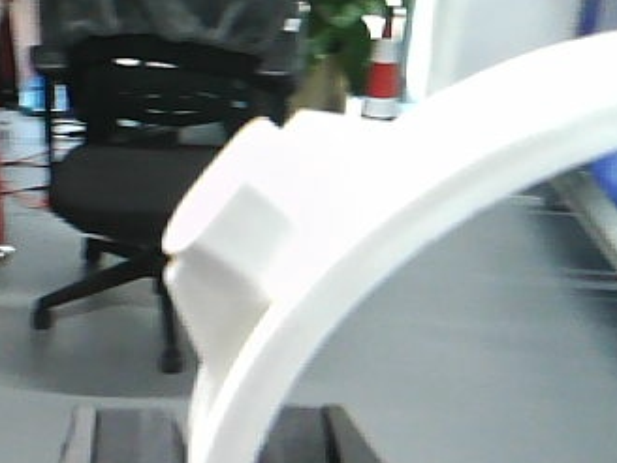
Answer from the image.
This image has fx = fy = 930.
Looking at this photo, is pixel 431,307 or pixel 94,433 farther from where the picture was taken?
Pixel 431,307.
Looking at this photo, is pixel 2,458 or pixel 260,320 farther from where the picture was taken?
Pixel 2,458.
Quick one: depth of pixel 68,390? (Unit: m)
About 1.97 m.
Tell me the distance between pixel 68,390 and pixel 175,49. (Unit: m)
About 0.85 m.
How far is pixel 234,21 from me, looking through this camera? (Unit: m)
About 2.21 m.
